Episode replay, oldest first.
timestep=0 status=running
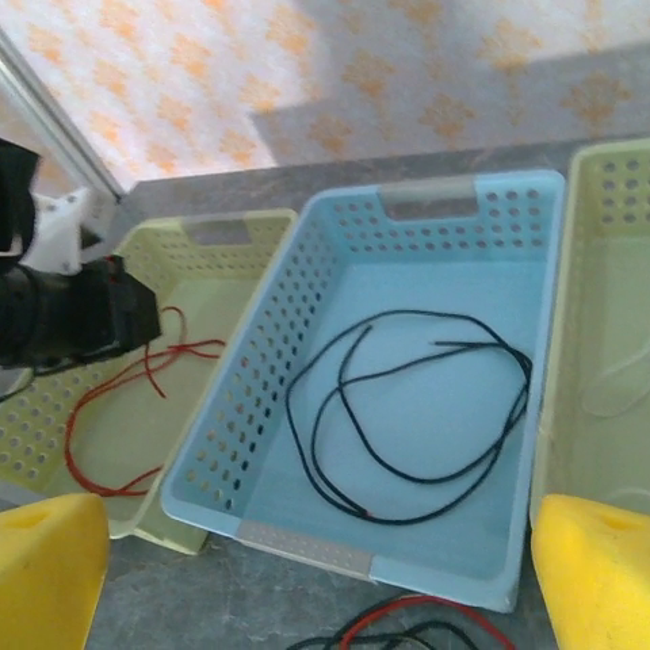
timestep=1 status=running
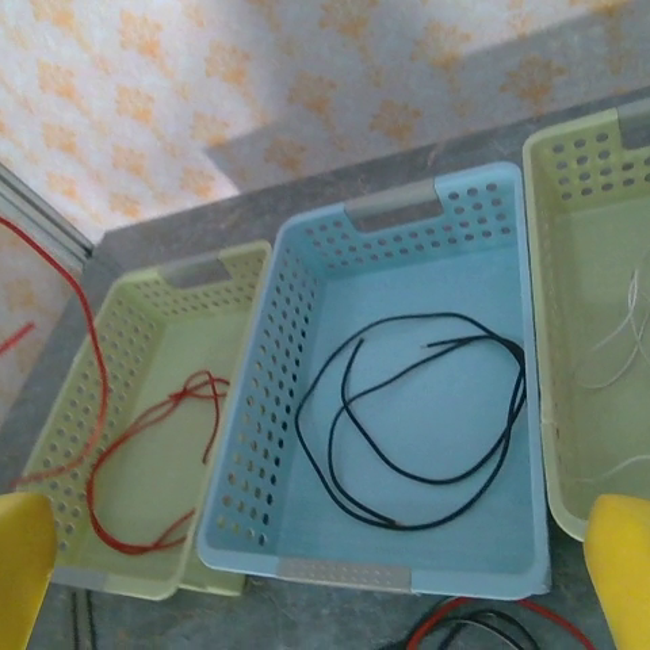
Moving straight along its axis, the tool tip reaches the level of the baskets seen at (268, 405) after 277 mm.
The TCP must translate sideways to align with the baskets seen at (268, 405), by 40 mm left.
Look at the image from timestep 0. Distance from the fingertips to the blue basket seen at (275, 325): 336 mm.
